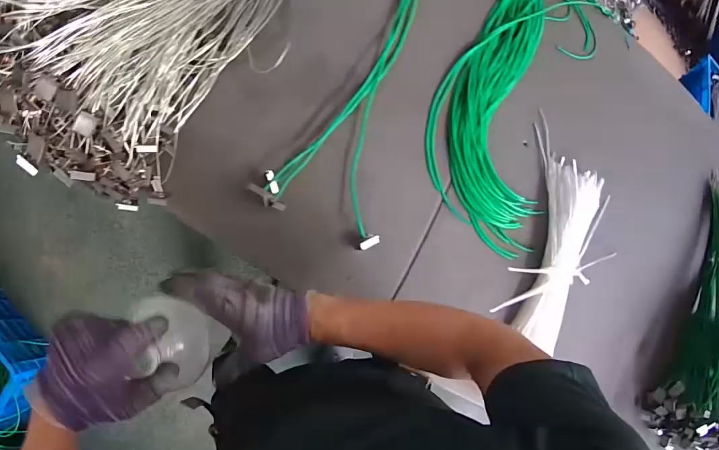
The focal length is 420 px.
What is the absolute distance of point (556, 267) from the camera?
67.4cm

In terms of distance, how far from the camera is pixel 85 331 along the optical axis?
25.0cm

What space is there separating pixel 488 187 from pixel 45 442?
2.347 feet

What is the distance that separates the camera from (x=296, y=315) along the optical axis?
43.9 centimetres

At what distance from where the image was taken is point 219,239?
2.260ft

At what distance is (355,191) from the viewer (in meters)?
0.661

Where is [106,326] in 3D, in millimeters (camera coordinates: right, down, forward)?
(-183, 82, 260)

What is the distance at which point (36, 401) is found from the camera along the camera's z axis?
0.239 meters

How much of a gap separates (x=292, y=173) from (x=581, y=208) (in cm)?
53.4

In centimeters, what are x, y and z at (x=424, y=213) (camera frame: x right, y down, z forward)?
(10.9, -1.7, 68.8)

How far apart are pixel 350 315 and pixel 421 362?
9.0 centimetres

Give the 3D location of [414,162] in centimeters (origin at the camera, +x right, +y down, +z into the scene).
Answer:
(9.6, -10.6, 70.7)

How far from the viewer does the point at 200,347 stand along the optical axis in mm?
384

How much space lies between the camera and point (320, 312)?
0.436 m

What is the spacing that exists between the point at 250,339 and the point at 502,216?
1.600 ft

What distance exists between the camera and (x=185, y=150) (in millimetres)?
669
